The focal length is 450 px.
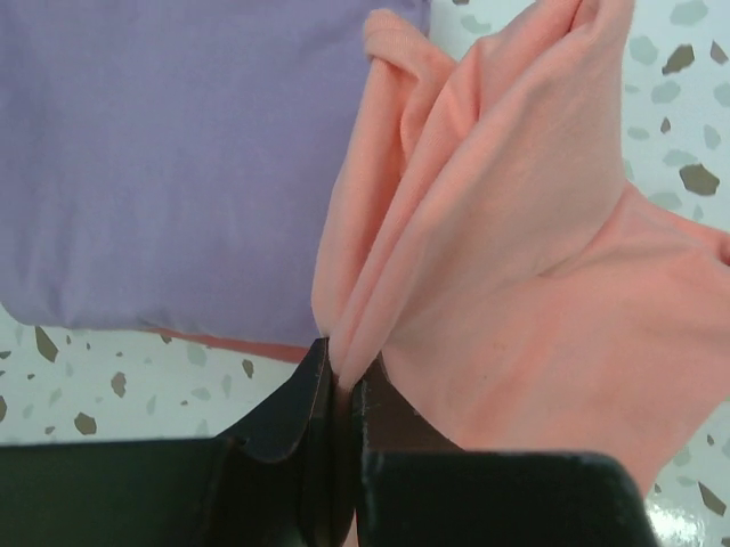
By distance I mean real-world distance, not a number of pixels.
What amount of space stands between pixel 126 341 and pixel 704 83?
0.40 metres

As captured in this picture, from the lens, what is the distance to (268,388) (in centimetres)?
28.5

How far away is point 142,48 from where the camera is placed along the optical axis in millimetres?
261

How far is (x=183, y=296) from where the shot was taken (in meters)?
0.24

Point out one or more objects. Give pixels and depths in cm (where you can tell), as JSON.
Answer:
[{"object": "lavender t-shirt", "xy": [172, 149], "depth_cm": 25.6}, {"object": "salmon-pink t-shirt", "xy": [536, 262]}]

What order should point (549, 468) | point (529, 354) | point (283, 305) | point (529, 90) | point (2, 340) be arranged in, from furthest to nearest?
point (2, 340) → point (283, 305) → point (529, 354) → point (529, 90) → point (549, 468)

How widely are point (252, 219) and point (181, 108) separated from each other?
82mm

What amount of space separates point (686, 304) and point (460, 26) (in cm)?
20.7

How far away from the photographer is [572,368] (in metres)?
0.22

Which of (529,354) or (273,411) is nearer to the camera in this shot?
(273,411)

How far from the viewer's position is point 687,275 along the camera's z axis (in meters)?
0.22

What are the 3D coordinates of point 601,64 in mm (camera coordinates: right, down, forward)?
(70, -65, 134)

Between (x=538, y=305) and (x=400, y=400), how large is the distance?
139mm

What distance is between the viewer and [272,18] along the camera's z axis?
249 mm

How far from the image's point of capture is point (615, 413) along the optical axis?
22.1 cm

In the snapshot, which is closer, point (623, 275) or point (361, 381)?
point (361, 381)

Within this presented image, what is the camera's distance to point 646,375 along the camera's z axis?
0.22 m

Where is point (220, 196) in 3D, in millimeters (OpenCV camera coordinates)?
(-85, -45, 248)
